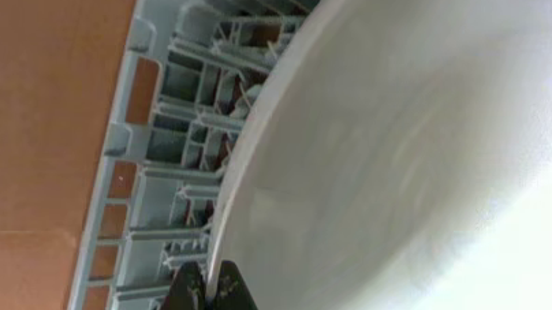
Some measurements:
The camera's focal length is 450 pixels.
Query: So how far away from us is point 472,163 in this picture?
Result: About 0.124 m.
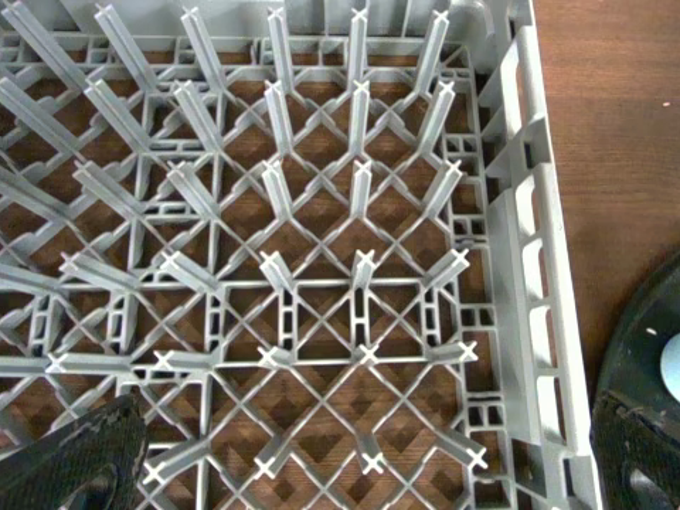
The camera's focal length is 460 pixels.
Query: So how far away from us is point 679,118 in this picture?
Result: About 0.383 m.
